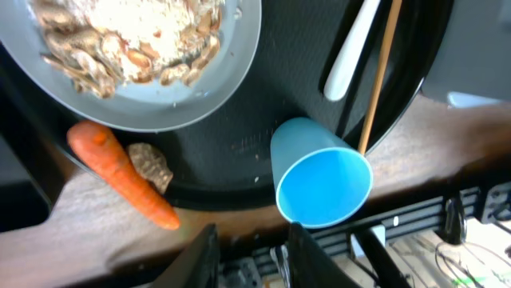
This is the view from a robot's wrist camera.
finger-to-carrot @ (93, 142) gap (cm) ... 18
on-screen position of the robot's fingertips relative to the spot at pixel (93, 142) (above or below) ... below
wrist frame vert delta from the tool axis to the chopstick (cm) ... up: 6
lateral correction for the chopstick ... right
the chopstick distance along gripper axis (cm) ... 17
